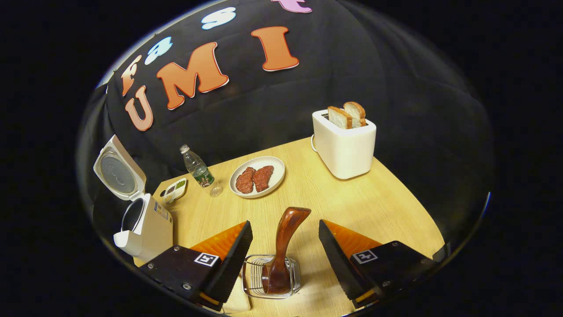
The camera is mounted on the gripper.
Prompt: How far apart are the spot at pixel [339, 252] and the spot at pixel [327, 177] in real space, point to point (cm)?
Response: About 32.5 centimetres apart.

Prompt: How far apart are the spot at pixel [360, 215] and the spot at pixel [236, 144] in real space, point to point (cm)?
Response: About 64.1 centimetres apart.

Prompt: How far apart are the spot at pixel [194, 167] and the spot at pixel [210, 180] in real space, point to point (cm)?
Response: About 7.5 centimetres apart.

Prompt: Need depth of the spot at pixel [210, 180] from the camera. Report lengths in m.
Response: About 0.424 metres.

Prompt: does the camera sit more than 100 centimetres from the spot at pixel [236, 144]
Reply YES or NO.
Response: NO

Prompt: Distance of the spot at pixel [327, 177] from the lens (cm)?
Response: 38.9 centimetres or so.

